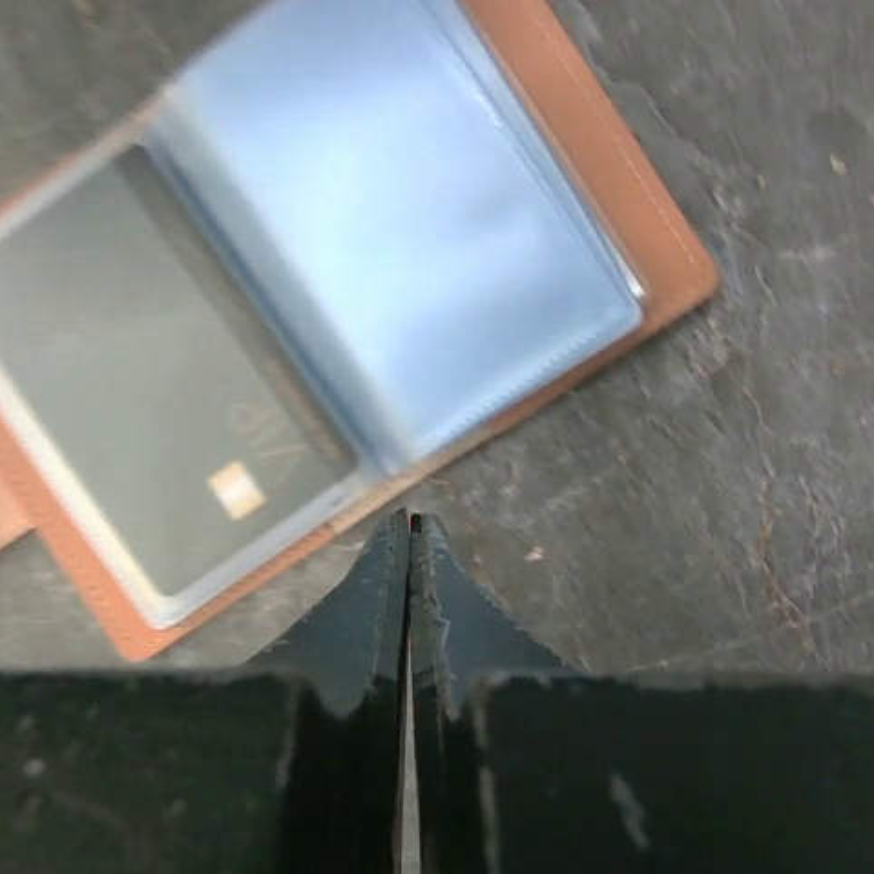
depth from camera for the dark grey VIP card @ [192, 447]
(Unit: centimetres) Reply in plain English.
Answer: In camera coordinates, the dark grey VIP card @ [192, 447] has a depth of 17.4 centimetres.
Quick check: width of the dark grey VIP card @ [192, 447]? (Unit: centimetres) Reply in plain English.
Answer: A gripper closing on the dark grey VIP card @ [192, 447] needs an opening of about 6.0 centimetres.
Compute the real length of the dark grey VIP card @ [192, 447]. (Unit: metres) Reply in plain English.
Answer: The span of the dark grey VIP card @ [192, 447] along its longest direction is 0.086 metres.
